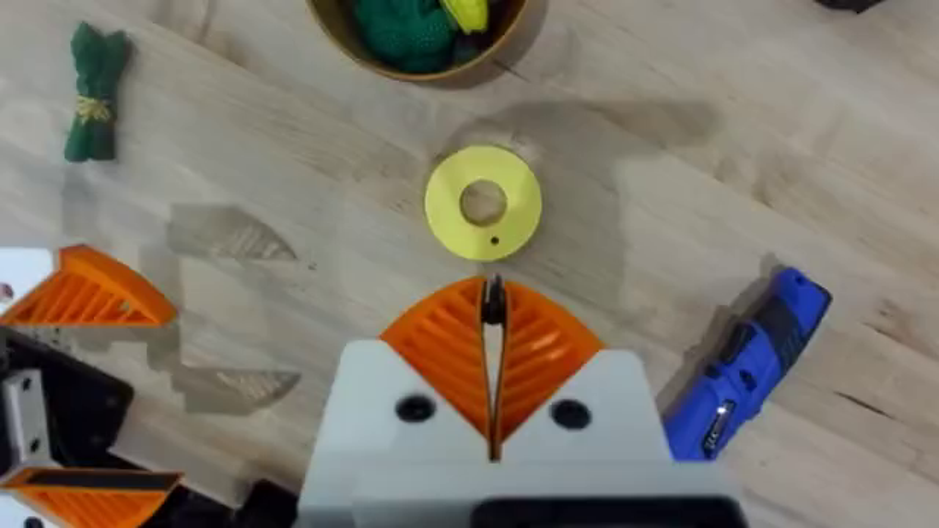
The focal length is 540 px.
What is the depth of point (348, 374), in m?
0.15
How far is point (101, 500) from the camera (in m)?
0.29
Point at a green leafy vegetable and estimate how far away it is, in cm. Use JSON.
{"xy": [96, 90], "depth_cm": 39.4}
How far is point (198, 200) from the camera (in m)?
0.43
